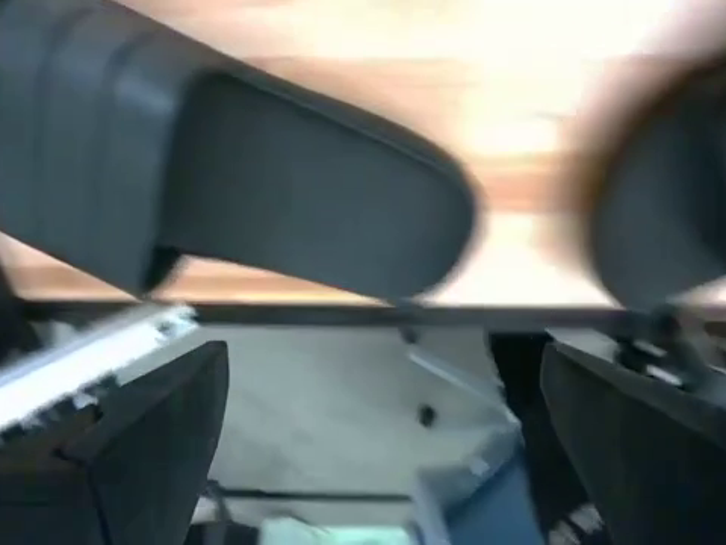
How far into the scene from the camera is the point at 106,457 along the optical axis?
5.9 centimetres

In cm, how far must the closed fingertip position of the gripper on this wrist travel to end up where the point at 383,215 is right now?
13.1

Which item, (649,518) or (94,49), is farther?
(94,49)

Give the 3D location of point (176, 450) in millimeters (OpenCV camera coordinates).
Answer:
(-31, 29, 78)

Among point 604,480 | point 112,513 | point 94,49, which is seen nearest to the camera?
point 112,513

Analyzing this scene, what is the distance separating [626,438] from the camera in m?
0.081

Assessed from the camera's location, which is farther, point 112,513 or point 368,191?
point 368,191

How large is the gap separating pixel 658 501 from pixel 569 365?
2.8 cm

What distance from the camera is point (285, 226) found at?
23.4 centimetres

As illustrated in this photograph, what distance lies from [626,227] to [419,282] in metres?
0.099

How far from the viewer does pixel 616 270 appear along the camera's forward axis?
0.242m

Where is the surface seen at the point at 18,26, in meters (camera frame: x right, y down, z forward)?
(-0.132, -0.095, 0.182)

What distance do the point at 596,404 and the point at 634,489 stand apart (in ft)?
0.047

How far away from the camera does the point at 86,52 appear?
18.2cm

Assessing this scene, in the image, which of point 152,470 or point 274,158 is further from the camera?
point 274,158

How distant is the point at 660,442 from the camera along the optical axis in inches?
2.89

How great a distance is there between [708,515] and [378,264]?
188 mm

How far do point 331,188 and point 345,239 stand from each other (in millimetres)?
27

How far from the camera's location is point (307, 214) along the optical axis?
0.758 ft

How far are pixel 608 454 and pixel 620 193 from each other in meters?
0.171

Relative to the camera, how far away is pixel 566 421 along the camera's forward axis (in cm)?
9.7

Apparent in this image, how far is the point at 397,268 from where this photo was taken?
248 mm

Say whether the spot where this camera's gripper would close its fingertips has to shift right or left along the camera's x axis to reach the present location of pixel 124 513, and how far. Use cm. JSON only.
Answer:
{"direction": "left", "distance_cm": 3.8}

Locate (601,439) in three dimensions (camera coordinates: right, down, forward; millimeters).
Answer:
(42, 29, 87)

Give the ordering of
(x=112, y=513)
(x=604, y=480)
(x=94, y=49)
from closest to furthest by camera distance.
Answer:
(x=112, y=513) < (x=604, y=480) < (x=94, y=49)

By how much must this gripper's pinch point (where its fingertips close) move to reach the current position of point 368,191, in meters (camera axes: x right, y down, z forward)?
(-0.003, -0.057, 0.116)

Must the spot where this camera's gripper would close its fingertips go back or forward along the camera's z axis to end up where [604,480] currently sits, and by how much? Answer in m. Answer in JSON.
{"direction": "back", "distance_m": 0.023}
